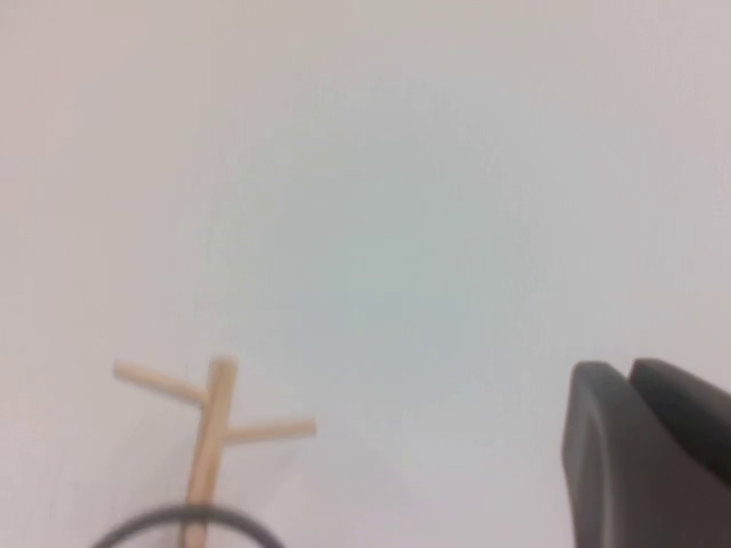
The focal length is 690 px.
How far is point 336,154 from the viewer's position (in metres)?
0.469

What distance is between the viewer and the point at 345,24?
0.481 meters

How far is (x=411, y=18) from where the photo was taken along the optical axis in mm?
482

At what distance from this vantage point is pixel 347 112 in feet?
1.551

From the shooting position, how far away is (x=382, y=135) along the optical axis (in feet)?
1.545

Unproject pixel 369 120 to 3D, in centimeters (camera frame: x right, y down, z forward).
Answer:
(0.9, -11.1, 47.2)

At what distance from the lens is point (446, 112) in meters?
0.472

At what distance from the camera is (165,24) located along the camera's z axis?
1.579 feet

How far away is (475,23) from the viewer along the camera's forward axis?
1.575 feet

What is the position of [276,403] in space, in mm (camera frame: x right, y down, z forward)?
(-52, 79, 449)

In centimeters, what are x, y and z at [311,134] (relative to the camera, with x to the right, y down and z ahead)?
(-3.1, -10.1, 47.1)

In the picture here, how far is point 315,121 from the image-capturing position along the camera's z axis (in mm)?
472
